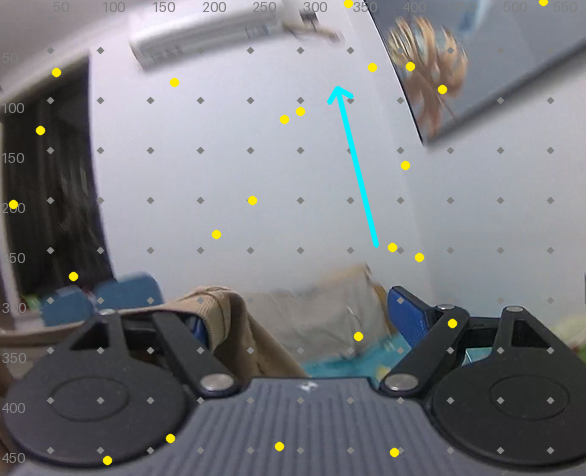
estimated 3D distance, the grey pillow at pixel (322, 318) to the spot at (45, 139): 2.02 m
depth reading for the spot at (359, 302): 1.30 m
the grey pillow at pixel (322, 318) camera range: 1.28 m
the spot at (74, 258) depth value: 1.55 m
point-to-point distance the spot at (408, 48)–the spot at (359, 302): 1.10 m
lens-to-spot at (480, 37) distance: 0.67 m
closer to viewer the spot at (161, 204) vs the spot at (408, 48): the spot at (408, 48)
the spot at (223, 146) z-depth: 1.49 m
